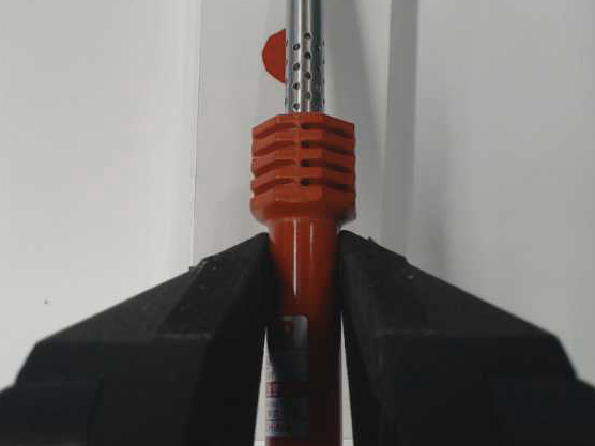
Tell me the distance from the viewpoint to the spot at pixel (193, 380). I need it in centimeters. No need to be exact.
approx. 7 cm
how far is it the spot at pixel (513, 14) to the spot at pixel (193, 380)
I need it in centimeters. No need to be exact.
approx. 19 cm
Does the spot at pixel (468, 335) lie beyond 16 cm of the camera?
no
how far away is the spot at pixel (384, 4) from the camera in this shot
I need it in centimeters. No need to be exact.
approx. 21 cm
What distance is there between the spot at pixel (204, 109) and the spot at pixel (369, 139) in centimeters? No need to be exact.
approx. 5 cm
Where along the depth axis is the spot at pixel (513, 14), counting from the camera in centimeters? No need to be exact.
approx. 22 cm
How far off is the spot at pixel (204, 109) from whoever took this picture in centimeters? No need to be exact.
approx. 20 cm
